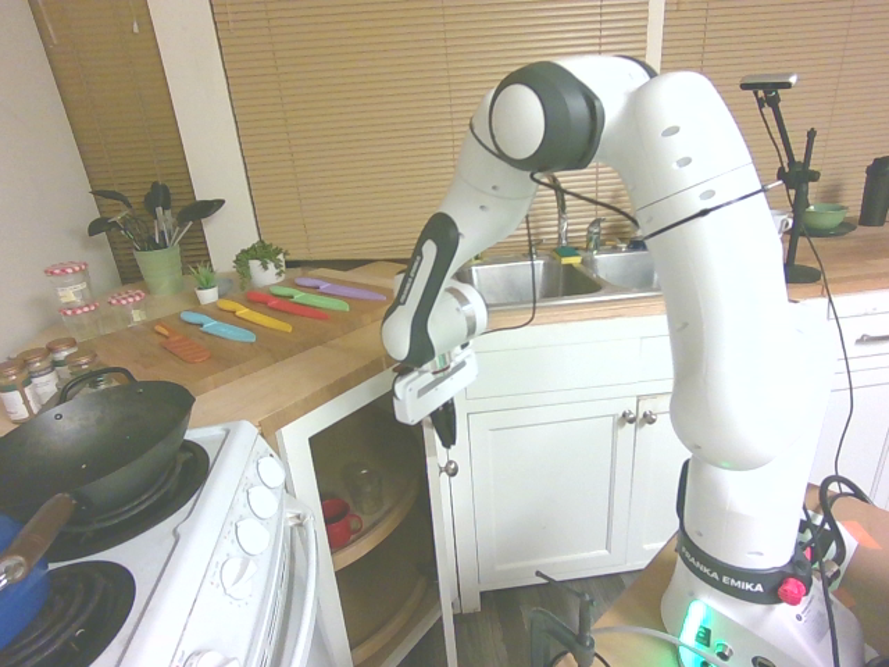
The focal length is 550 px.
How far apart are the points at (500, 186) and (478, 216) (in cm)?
4.9
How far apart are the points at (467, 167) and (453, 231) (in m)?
0.080
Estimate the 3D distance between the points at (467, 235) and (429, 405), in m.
0.368
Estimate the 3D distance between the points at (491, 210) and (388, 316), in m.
0.231
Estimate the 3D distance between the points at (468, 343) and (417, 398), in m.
0.150
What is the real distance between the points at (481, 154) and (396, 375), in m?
0.412
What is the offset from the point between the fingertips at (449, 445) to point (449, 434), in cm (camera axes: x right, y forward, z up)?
0.0, -2.0, 2.5
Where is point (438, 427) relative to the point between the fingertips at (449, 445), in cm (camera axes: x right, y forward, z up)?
-2.1, -2.6, 3.9
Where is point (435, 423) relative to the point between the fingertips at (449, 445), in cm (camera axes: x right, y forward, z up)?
-2.6, -2.8, 4.7
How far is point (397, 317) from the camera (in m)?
0.802
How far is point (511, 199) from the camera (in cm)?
68.7
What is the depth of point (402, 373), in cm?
93.4
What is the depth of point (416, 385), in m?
0.941
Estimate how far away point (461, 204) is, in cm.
70.4
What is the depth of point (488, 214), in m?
0.697
